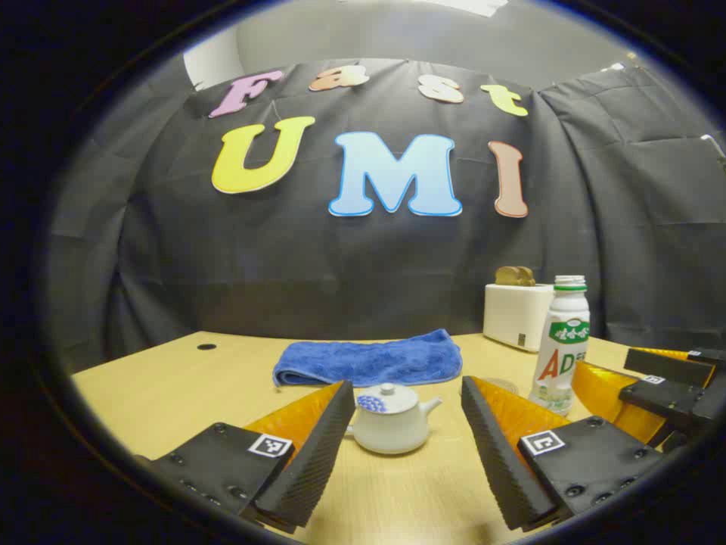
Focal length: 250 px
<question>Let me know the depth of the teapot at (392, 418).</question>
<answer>18.3cm.</answer>
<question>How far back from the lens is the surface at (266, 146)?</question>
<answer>68.2cm.</answer>
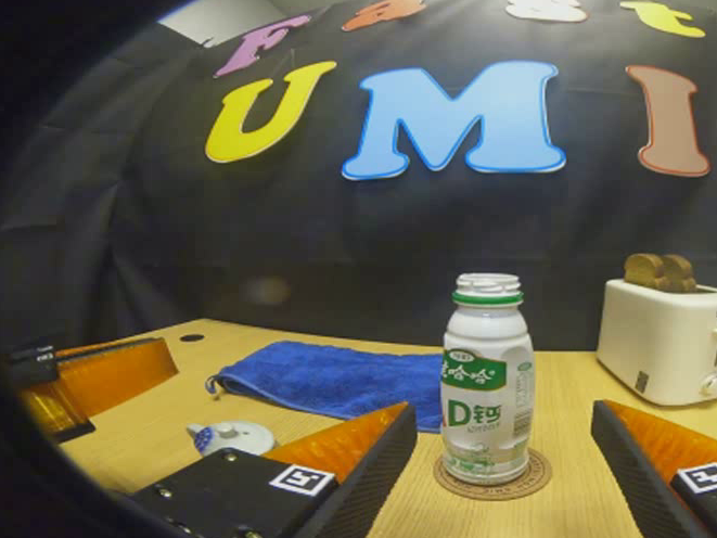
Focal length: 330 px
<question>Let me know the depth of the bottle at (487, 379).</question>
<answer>17.0cm.</answer>
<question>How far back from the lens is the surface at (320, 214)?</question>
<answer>58.8cm.</answer>
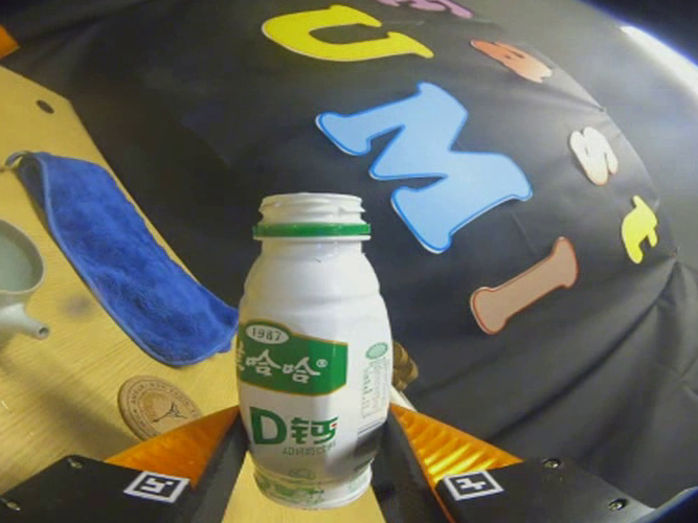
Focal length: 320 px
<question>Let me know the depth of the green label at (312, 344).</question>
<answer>9.3cm.</answer>
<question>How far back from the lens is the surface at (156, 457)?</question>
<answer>7.1cm.</answer>
